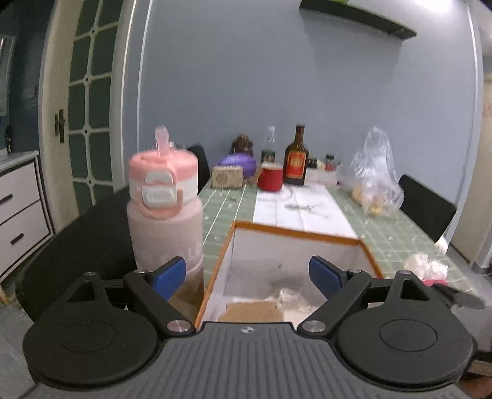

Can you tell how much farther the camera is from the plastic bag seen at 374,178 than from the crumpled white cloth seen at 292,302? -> About 14.5 inches
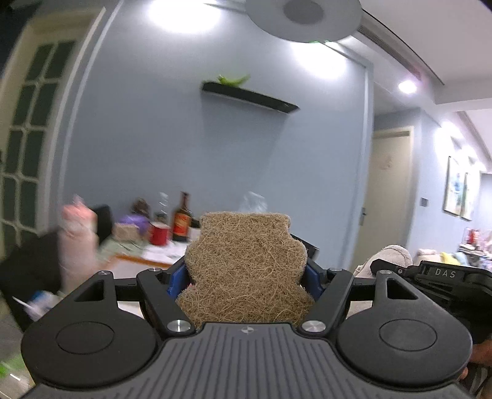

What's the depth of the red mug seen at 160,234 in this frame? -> About 38.3 inches
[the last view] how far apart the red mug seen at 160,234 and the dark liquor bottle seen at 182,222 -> About 6.2 inches
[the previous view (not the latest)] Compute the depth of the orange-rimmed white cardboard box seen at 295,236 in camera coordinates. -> About 13.9 inches
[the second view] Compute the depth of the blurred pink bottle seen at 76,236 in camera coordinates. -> About 12.9 inches
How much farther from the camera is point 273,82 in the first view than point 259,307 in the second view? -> 33.0 inches
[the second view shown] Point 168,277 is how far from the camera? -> About 4.1 inches
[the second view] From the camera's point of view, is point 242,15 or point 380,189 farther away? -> Point 380,189
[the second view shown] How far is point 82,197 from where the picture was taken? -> About 42.8 inches
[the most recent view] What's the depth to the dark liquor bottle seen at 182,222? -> About 43.6 inches
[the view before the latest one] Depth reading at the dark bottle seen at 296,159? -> About 35.2 inches
